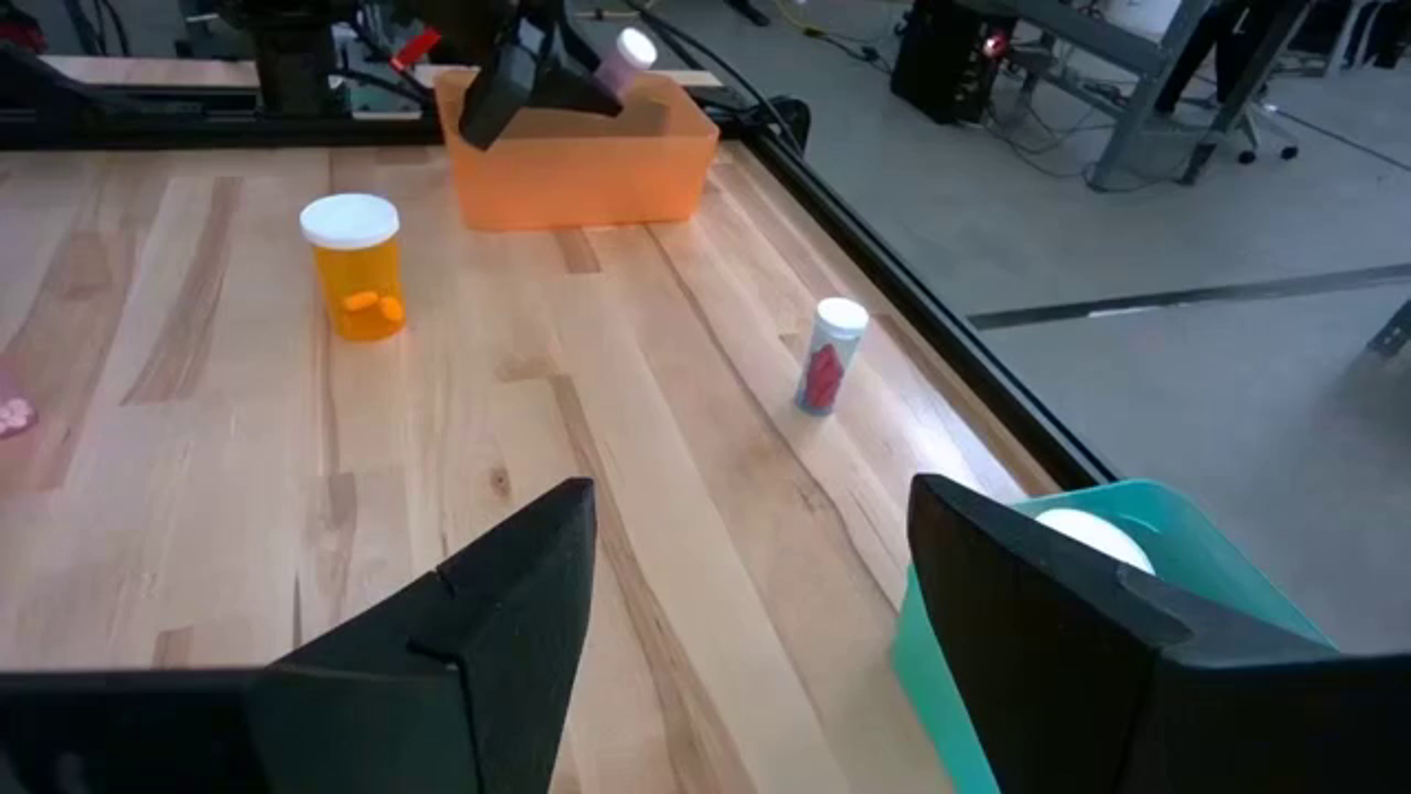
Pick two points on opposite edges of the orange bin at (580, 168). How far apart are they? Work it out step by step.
Actual size ≈ 17.6 cm
Edges: (448, 151), (713, 151)
Apparent size = 713 - 448 = 265 px
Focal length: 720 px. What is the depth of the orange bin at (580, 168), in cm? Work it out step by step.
Distance = focal length × actual size / apparent size = 720 × 17.6 / 265 = 47.8 cm
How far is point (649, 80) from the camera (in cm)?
57.2
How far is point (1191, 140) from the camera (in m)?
3.049
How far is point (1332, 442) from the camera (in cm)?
185.5
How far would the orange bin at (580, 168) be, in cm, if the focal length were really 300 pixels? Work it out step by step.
Distance = focal length × actual size / apparent size = 300 × 17.6 / 265 = 19.9 cm
